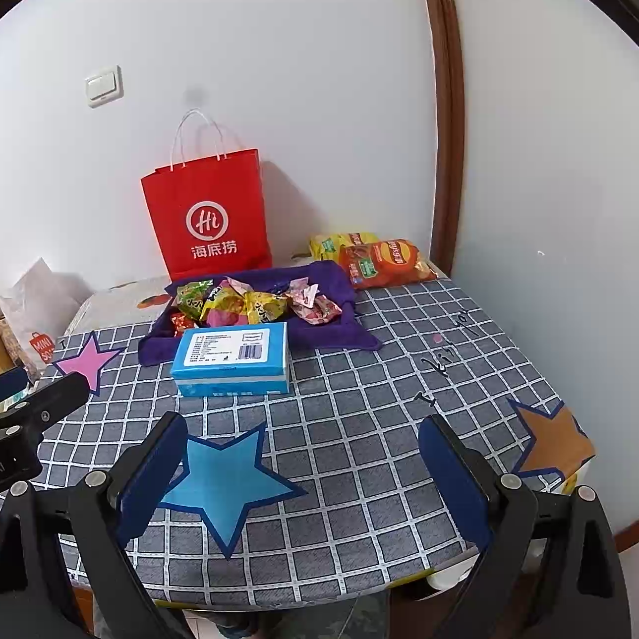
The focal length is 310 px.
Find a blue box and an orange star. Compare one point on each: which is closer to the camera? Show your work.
Blue box: pixel (229, 360), depth ≈ 38.5 cm
Orange star: pixel (551, 447), depth ≈ 28.2 cm
Compare the depths: 28.2 < 38.5
Closer to the camera: orange star
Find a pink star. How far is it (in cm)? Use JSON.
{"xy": [89, 362], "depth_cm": 48.1}
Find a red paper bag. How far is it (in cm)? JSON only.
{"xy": [204, 203], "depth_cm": 53.0}
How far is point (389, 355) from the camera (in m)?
0.452
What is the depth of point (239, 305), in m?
0.523
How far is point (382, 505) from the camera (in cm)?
27.8
